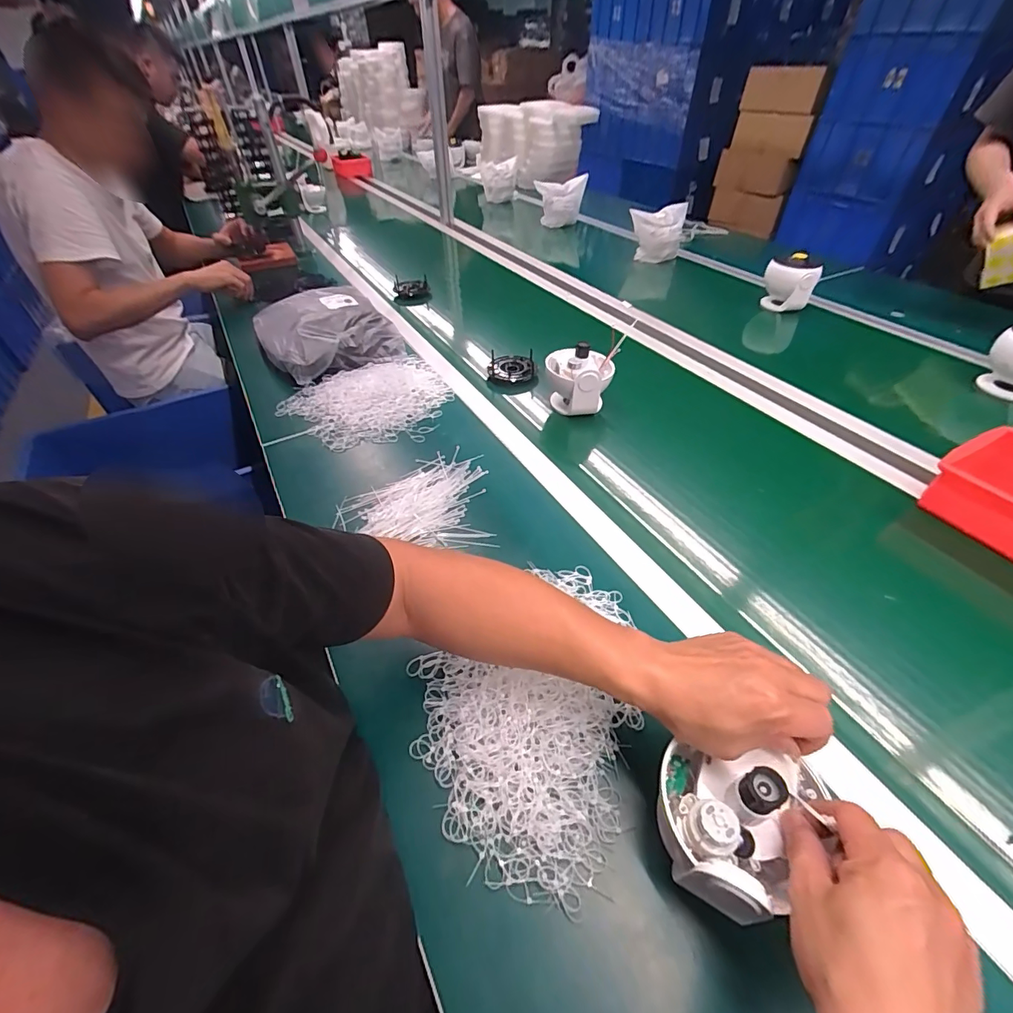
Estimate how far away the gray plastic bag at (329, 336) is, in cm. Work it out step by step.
Endpoints: (264, 355), (386, 318)
Actual span: about 27.2 cm
Span in pixels = sqrt((386 - 264)^2 + (355 - 318)^2) = 127 px
Focal length: about 450 px
Depth = focal length * actual span / span in pixels = 450 * 27.2 / 127 = 96.4 cm
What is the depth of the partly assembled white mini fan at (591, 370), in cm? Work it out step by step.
Endpoints: (583, 341), (583, 416)
Actual span: about 13.3 cm
Span in pixels = 416 - 341 = 75 px
Depth = focal length * actual span / span in pixels = 450 * 13.3 / 75 = 79.8 cm
